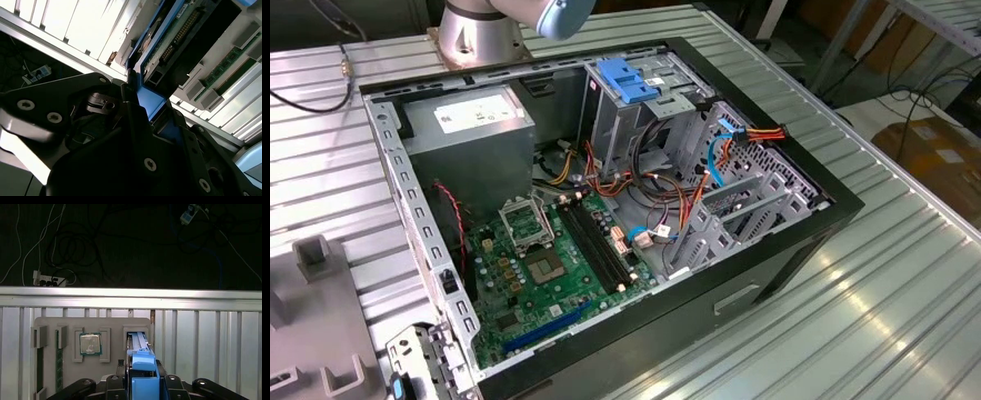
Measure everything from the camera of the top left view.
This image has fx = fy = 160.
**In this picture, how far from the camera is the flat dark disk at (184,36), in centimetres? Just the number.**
10.4

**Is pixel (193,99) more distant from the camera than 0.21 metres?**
yes

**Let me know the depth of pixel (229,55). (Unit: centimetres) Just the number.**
25.9

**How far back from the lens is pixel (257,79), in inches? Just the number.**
11.5

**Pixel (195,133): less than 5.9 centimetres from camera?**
no

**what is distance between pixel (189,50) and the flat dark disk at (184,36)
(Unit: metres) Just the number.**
0.010

